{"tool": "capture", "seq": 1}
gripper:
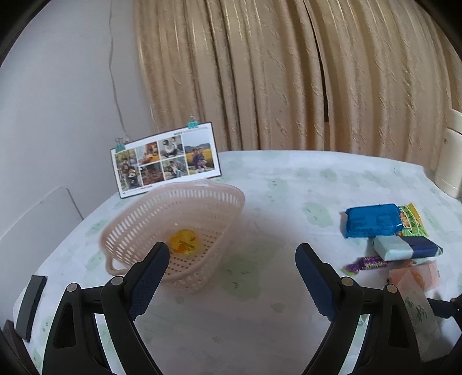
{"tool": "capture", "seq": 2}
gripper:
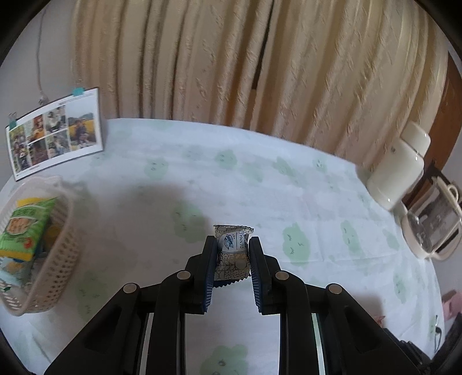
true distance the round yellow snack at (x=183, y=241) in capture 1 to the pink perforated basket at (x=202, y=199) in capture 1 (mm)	73
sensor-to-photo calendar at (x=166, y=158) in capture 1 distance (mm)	429
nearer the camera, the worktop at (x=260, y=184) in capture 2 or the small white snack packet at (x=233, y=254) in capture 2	small white snack packet
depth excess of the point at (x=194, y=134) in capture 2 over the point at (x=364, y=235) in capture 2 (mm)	102
